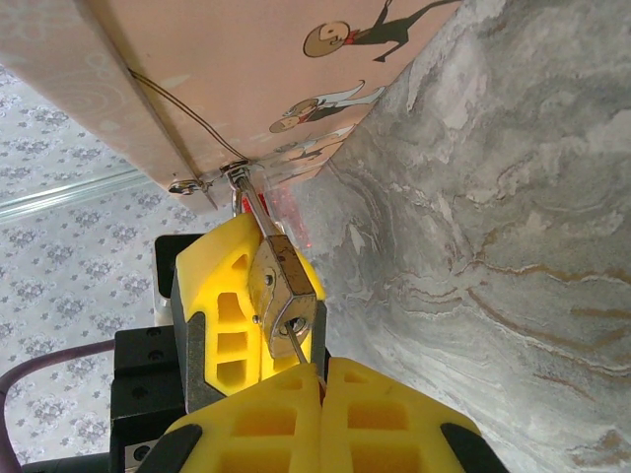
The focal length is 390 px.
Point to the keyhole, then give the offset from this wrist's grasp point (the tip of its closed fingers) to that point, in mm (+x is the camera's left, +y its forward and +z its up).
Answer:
[294, 321], offset (8, 32, 8)

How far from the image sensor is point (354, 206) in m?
0.208

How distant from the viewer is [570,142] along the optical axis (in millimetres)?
70

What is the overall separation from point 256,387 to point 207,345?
57 millimetres

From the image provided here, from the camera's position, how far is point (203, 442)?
0.194ft

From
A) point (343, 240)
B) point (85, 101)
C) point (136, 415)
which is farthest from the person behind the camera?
point (343, 240)

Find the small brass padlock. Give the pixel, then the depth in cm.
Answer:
(278, 286), 12.1 cm

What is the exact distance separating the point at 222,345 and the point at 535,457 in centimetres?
10.5

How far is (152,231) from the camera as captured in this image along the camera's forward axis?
2.648 feet

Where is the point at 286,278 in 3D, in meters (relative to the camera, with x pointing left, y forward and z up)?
(0.009, 0.120, -0.013)

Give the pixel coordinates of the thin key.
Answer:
(298, 347)

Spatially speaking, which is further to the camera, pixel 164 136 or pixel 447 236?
pixel 447 236

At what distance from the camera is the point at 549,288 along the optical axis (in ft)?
0.286

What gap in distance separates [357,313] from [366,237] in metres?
0.096

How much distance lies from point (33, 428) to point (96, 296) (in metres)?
0.245

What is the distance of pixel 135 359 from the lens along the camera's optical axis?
0.167 metres

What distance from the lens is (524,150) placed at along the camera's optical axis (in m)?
0.081

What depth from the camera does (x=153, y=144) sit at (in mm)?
100

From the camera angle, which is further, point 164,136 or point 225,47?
point 164,136

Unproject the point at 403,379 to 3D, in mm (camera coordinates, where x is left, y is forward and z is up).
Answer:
(-50, 221, -82)
